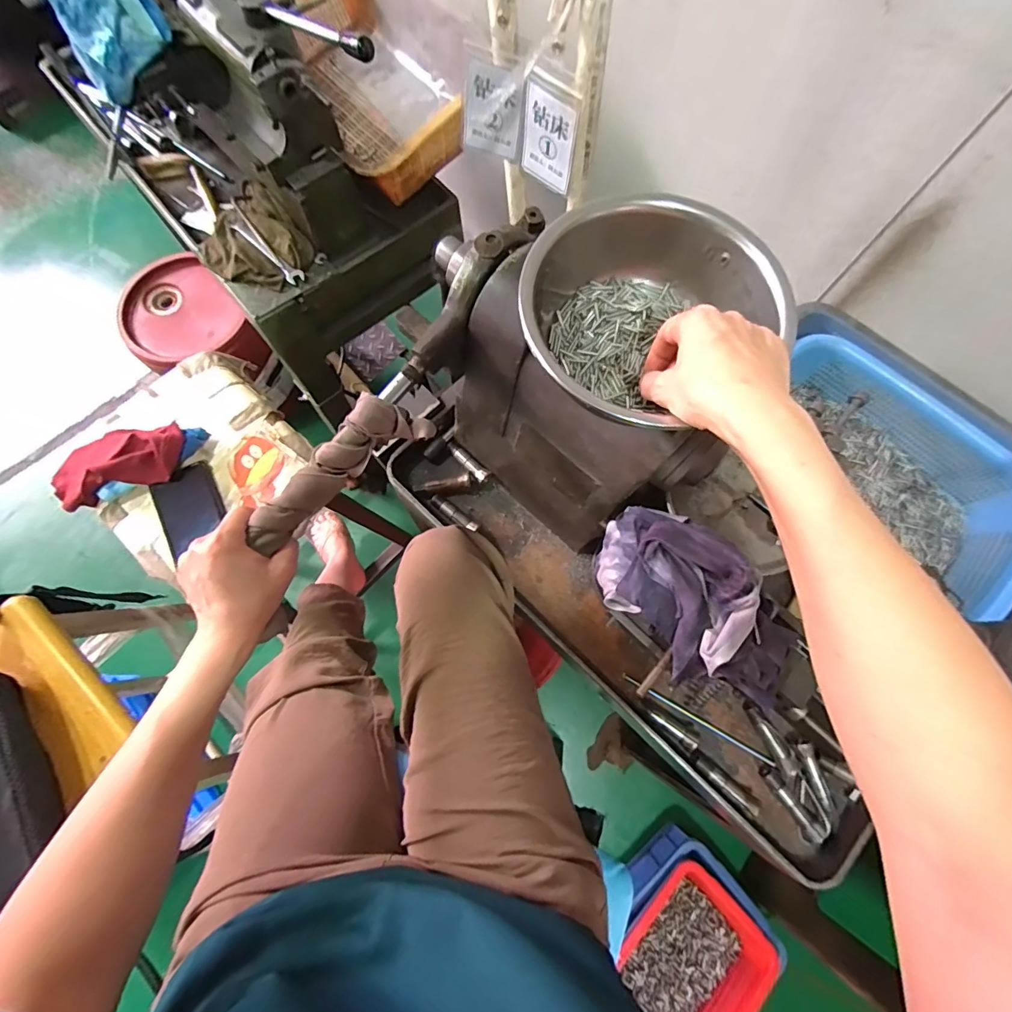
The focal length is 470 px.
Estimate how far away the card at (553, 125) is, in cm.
47.2
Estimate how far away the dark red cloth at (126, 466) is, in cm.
62.2
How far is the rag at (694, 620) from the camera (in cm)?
37.7
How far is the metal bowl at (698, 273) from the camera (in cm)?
33.7
